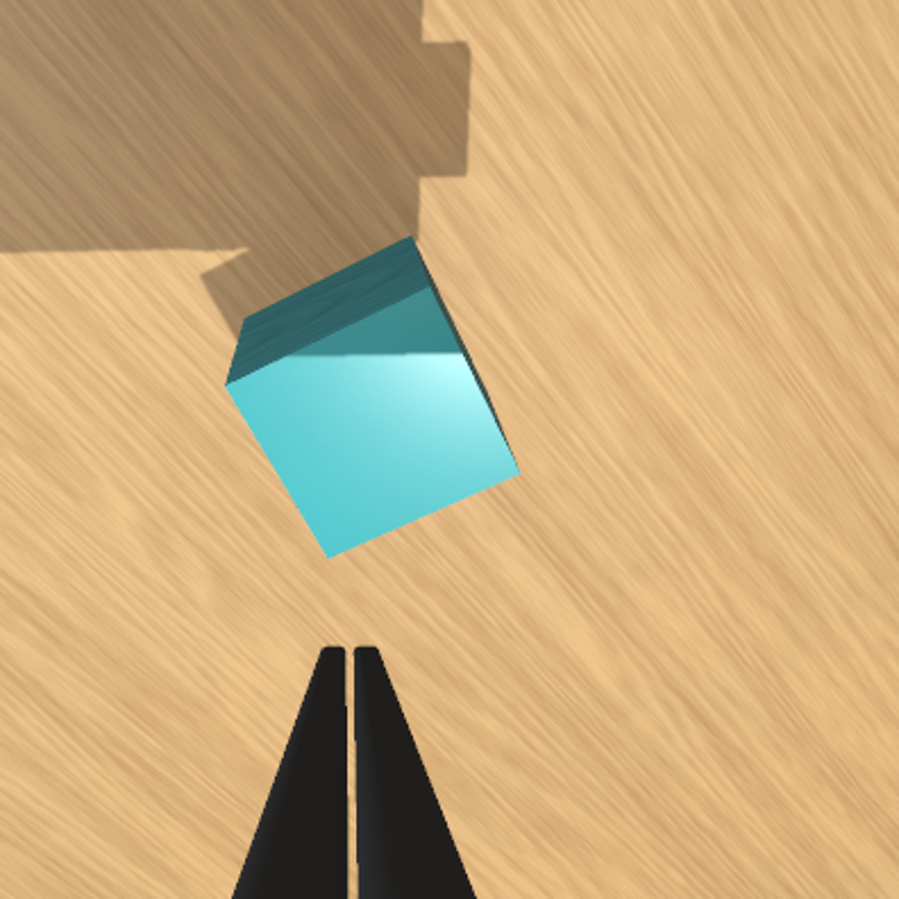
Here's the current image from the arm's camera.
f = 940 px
How far does the arm still need to advance before the fingertips are even with the spot at pixel (5, 418)? No need to be exact. Use a full sentence.
Answer: The forward offset of the spot at pixel (5, 418) from the gripper's fingertips along the approach axis is 13 cm.
Is my end effector aligned on the spot at pixel (123, 421) inside 4.3 cm? True or false?
Answer: false
What is the separation between the fingertips and the cube? No need to be exact. Use a full sentence.
Answer: The gap from the gripper tips to the cube is around 8 cm.
Does the spot at pixel (5, 418) lie on the left-hand or right-hand side of the gripper? Use a full sentence.
Answer: Measured against the claw, the spot at pixel (5, 418) lies left.
